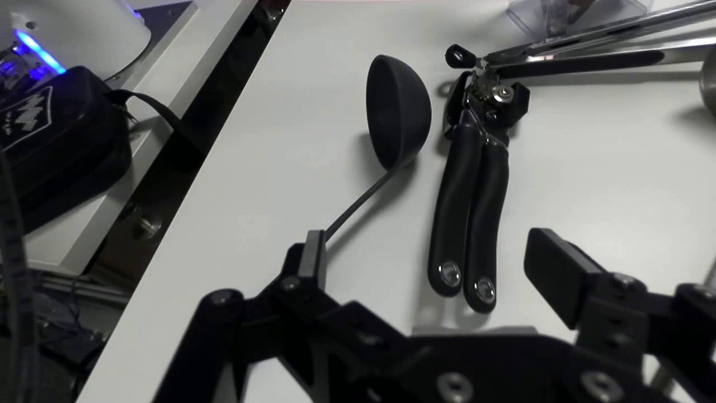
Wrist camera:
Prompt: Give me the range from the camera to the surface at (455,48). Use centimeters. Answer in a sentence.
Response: From where the picture was taken, the surface at (455,48) is about 34.4 centimeters away.

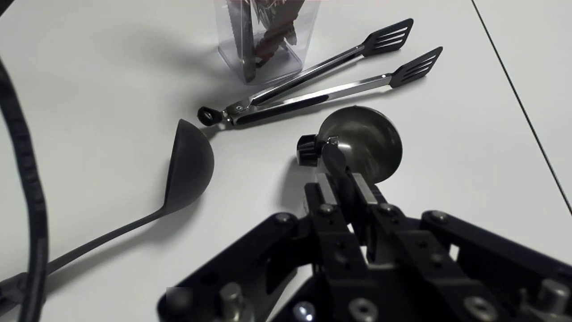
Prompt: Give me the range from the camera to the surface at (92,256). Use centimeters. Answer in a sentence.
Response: From where the picture was taken, the surface at (92,256) is about 27.4 centimeters away.

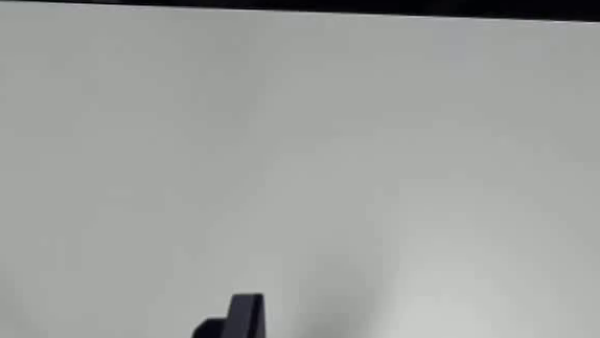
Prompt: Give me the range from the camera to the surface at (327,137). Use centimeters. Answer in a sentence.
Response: From where the picture was taken, the surface at (327,137) is about 57.5 centimeters away.

